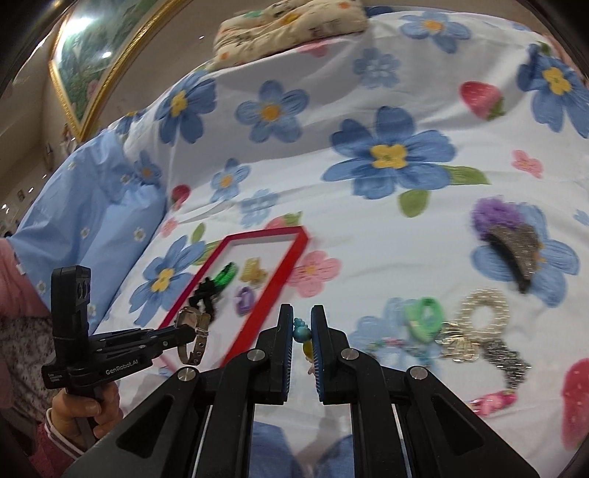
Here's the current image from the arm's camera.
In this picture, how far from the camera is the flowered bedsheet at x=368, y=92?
around 0.396 metres

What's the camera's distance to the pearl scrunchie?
around 0.166 metres

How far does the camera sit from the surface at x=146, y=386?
around 0.231 metres

